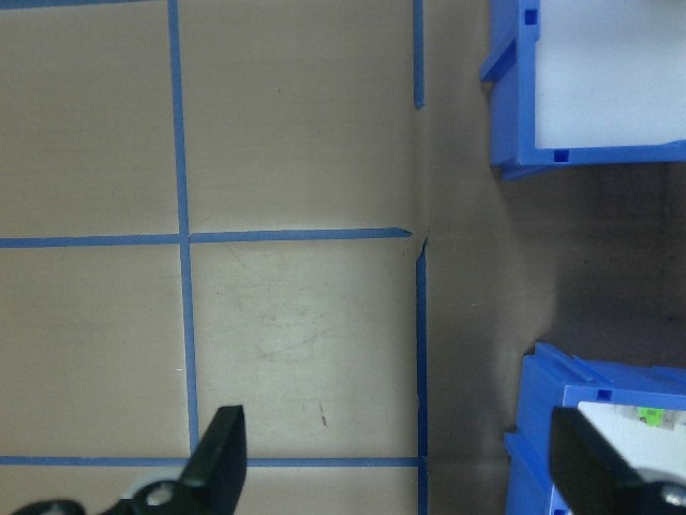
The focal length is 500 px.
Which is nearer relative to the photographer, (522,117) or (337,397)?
(522,117)

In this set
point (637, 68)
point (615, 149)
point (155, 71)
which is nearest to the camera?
point (615, 149)

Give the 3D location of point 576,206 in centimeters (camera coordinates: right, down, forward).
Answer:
(22.4, -5.0, 48.6)

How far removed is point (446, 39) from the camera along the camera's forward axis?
0.480m

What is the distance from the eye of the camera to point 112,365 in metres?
0.525

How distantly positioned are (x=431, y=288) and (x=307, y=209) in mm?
148

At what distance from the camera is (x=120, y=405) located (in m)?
0.529

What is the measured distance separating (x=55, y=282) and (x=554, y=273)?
0.514m

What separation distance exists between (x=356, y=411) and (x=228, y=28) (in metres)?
0.407

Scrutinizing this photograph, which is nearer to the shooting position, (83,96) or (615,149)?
(615,149)

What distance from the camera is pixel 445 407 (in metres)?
0.510

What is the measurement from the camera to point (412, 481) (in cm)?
51.8

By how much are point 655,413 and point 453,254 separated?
22.6cm

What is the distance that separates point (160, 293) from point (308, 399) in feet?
0.622

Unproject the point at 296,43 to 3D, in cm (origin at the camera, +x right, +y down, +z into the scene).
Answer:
(-5.0, -21.1, 48.8)

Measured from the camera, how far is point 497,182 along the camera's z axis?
48.9 cm

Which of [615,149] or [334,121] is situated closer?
[615,149]

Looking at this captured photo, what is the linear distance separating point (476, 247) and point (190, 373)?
324mm

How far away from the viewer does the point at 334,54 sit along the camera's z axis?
19.16 inches

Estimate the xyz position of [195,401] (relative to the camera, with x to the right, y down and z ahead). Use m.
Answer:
(-0.160, 0.152, 0.524)

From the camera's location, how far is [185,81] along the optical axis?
1.628 ft

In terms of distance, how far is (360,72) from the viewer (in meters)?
0.487

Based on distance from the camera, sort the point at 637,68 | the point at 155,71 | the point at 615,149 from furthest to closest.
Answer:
the point at 155,71 → the point at 637,68 → the point at 615,149
